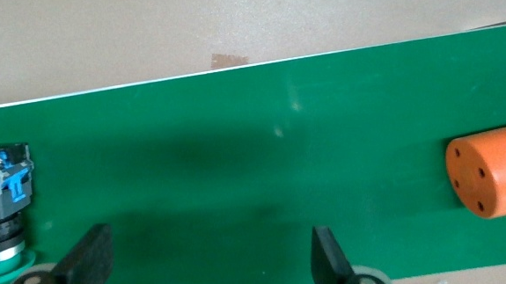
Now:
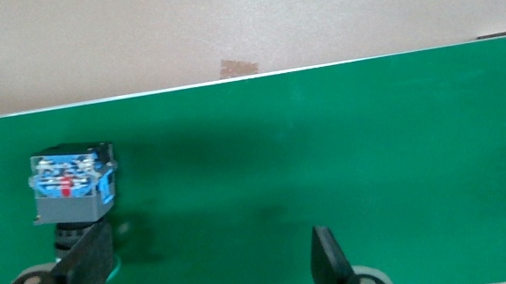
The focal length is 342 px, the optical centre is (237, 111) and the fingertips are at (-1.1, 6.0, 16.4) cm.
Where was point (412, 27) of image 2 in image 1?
[398, 21]
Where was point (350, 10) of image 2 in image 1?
[338, 4]
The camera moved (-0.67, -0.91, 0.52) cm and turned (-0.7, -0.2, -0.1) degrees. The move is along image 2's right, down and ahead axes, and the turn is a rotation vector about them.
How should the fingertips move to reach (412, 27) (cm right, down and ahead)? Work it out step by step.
Match in image 1: (398, 21)
Lens distortion: small
Without the rotation = (398, 21) rotated by (0.7, 0.2, 0.1) degrees = (400, 17)
Disparity in x = 400 - 412 = -12 px
Pixels from centre = 400 - 237 = 163 px
Depth = (focal length × move right - pixels from centre × move ahead) / disparity = (342 × (-0.67) - 163 × 0.52) / (-12) = (-229.14 - 84.76) / (-12) = -313.9 / (-12) = 26.2 cm
Right of the camera ≈ 13.6 cm
Down from the camera ≈ -6.5 cm
From the fingertips = (right, down, depth) - fingertips = (13.6, -6.5, 26.2) - (-1.1, 6.0, 16.4) = (14.7, -12.5, 9.8) cm
Would closing now pinch that exact spot? no
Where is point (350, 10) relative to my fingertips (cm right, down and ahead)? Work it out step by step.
Match in image 1: (338, 4)
Lens distortion: small, but the point shifts too little to triangulate reliably
Depth by eye ≈ 26.0 cm
Right of the camera ≈ 8.7 cm
Down from the camera ≈ -7.8 cm
From the fingertips = (right, down, depth) - fingertips = (8.7, -7.8, 26.0) - (-1.1, 6.0, 16.4) = (9.8, -13.8, 9.6) cm
Would closing now pinch that exact spot? no
